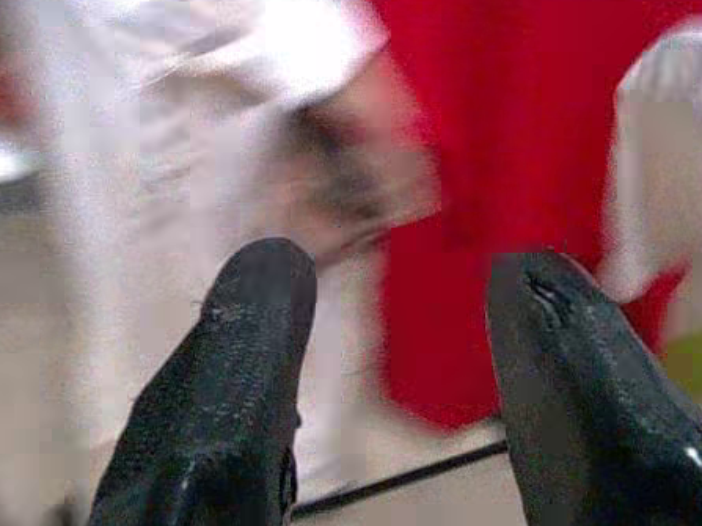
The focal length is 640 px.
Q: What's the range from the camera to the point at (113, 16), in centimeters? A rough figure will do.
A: Estimated at 40cm.
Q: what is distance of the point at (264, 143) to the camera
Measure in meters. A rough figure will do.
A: 0.37m.
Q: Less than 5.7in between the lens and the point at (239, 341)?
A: Yes.
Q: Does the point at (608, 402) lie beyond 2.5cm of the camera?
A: Yes.
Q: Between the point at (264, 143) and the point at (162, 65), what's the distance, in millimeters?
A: Around 90mm, point to point.
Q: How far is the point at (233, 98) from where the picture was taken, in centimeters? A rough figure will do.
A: I'd say 36cm.
